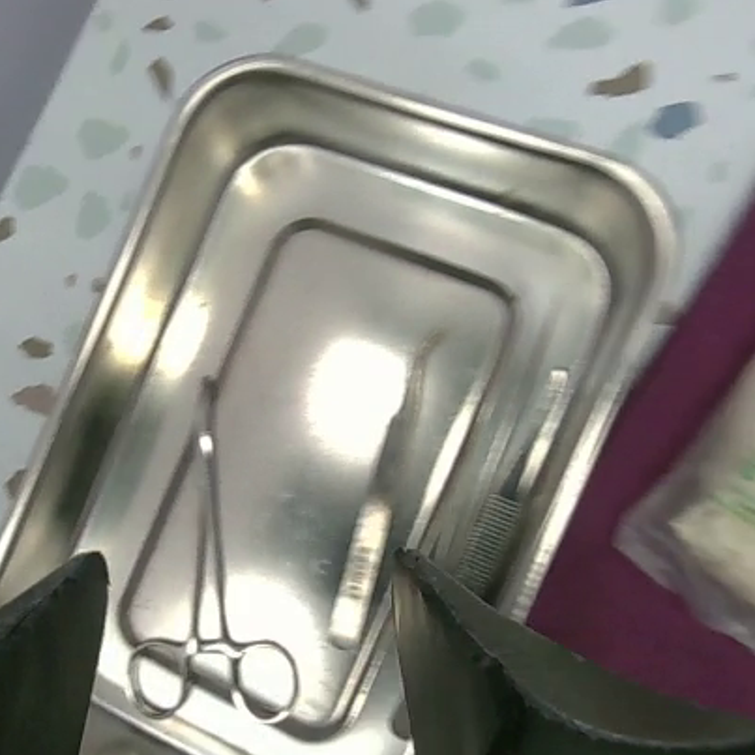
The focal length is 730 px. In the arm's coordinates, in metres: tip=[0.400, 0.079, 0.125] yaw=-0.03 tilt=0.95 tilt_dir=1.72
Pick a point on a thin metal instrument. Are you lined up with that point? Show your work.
Thin metal instrument: at (373, 527)
Spot straight below the gripper: (342, 537)
Gap right in the image ~ 0.011 m
Gap up in the image ~ 0.003 m
Image right, in the arm's axes = (cos(yaw), sin(yaw)) = (cos(-0.03), sin(-0.03)) = (1.000, -0.030)
Image up, in the arm's axes = (-sin(yaw), cos(yaw)) = (0.030, 1.000)
Move = gap right * image right + gap up * image up = 0.011 * (1.000, -0.030) + 0.003 * (0.030, 1.000) = (0.011, 0.003) m
New position = tip + move = (0.400, 0.079) + (0.011, 0.003) = (0.411, 0.082) m
Length of the move = sqrt(0.011**2 + 0.003**2) = 0.011 m
Lined up (within 0.02 m)? 0.011 < 0.02, so yes
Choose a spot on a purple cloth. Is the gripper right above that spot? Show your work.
Purple cloth: at (602, 607)
Spot straight below the gripper: (342, 537)
Gap right in the image ~ 0.085 m
Gap up in the image ~ -0.021 m
Image right, in the arm's axes = (cos(yaw), sin(yaw)) = (cos(-0.03), sin(-0.03)) = (1.000, -0.030)
Image up, in the arm's axes = (-sin(yaw), cos(yaw)) = (0.030, 1.000)
Move = gap right * image right + gap up * image up = 0.085 * (1.000, -0.030) + (-0.021) * (0.030, 1.000) = (0.084, -0.024) m
New position = tip + move = (0.400, 0.079) + (0.084, -0.024) = (0.484, 0.055) m
Length of the move = sqrt(0.084**2 + (-0.024)**2) = 0.087 m
Lined up (within 0.02 m)? 0.087 >= 0.02, so no
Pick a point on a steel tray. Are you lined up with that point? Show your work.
Steel tray: at (326, 220)
Spot straight below the gripper: (342, 537)
Gap right in the image ~ -0.004 m
Gap up in the image ~ 0.115 m
Image right, in the arm's axes = (cos(yaw), sin(yaw)) = (cos(-0.03), sin(-0.03)) = (1.000, -0.030)
Image up, in the arm's axes = (-sin(yaw), cos(yaw)) = (0.030, 1.000)
Move = gap right * image right + gap up * image up = -0.004 * (1.000, -0.030) + 0.115 * (0.030, 1.000) = (-0.001, 0.115) m
New position = tip + move = (0.400, 0.079) + (-0.001, 0.115) = (0.399, 0.194) m
Length of the move = sqrt((-0.001)**2 + 0.115**2) = 0.115 m
Lined up (within 0.02 m)? 0.115 >= 0.02, so no
